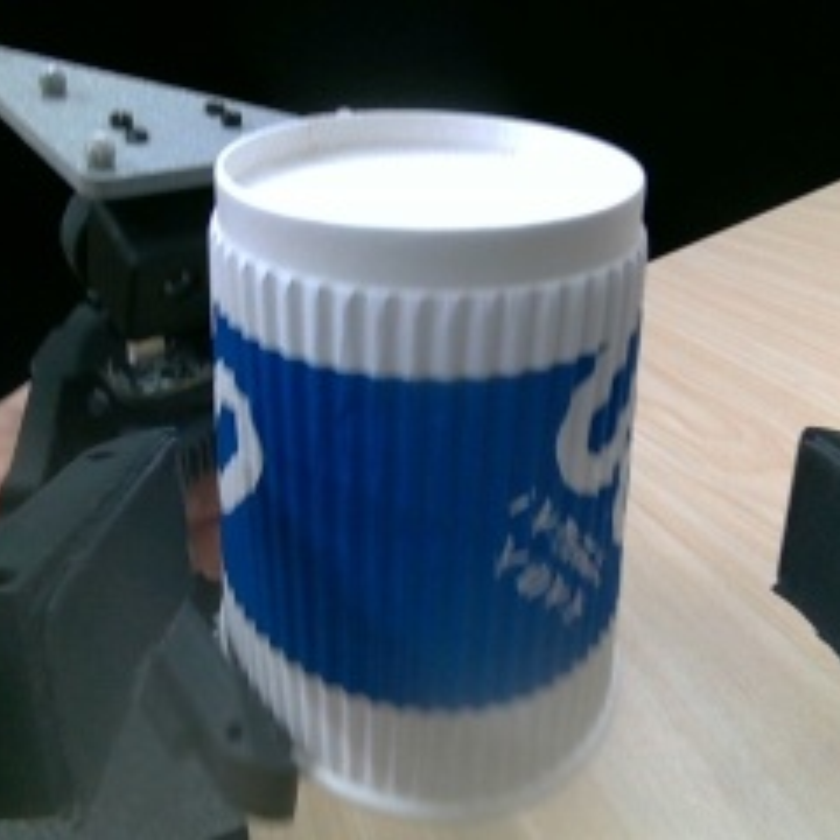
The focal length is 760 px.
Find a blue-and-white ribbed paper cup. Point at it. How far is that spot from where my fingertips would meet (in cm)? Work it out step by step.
Where the fingertips would meet: pixel (475, 463), depth: about 11.2 cm
Blue-and-white ribbed paper cup: pixel (428, 250), depth: about 6.8 cm
Ahead = object depth - fingertip depth = 6.8 - 11.2 = -4.4 cm
Right of the fingertips: about -0.8 cm
Down from the fingertips: about -2.2 cm
Distance = sqrt(ahead^2 + right^2 + down^2) = sqrt((-4.4)^2 + (-0.8)^2 + (-2.2)^2) = 5.0 cm
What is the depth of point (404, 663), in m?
0.087
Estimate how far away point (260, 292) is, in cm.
7.5
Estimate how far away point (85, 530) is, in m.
0.088
